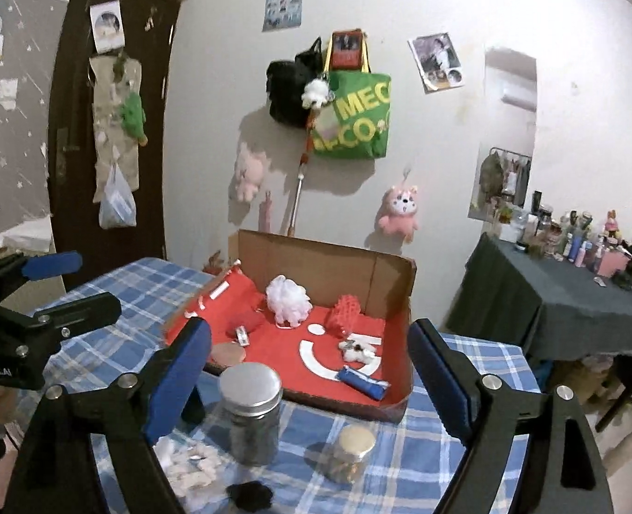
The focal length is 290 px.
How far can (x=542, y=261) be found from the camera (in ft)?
3.023

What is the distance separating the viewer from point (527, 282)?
720 millimetres

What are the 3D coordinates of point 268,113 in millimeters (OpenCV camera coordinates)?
(-238, -721, 1308)

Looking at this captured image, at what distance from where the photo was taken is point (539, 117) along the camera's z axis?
3.110 feet

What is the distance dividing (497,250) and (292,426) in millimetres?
1061

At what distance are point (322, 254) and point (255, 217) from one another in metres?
1.055

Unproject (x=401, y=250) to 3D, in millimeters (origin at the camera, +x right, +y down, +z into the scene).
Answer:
(425, -30, 1379)

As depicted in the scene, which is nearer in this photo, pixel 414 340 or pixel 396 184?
pixel 414 340

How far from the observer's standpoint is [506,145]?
1057 mm

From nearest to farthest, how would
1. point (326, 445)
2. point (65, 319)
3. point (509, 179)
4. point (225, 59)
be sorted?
1. point (65, 319)
2. point (326, 445)
3. point (509, 179)
4. point (225, 59)

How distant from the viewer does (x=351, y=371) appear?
404mm

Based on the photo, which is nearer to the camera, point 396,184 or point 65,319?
point 65,319

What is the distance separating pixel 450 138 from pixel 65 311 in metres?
1.389

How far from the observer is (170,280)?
0.619 meters

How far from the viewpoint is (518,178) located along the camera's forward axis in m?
1.092

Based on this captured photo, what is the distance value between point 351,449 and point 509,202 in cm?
135.5

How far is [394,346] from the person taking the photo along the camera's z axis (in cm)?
46.8

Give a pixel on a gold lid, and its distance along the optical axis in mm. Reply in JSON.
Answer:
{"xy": [357, 439], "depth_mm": 236}
